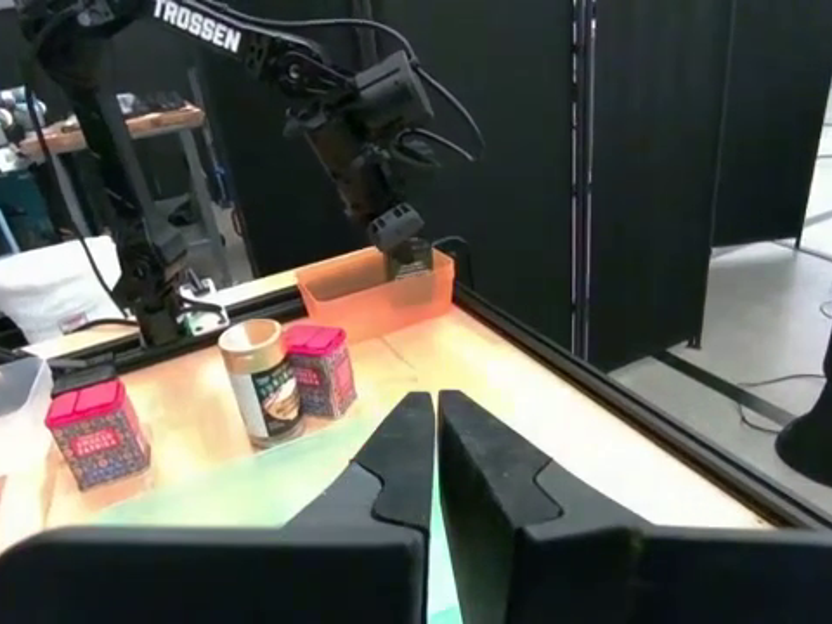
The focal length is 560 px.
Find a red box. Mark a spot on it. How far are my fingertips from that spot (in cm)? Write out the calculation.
Where the fingertips would meet: at (434, 410), depth: about 10.9 cm
Red box: at (92, 425), depth: about 49.1 cm
Ahead = object depth - fingertip depth = 49.1 - 10.9 = 38.2 cm
Right of the fingertips: about -26.3 cm
Down from the fingertips: about 7.9 cm
Distance = sqrt(ahead^2 + right^2 + down^2) = sqrt(38.2^2 + (-26.3)^2 + 7.9^2) = 47.0 cm
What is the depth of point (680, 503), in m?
0.406
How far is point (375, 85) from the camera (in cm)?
55.6
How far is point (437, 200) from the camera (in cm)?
145.9
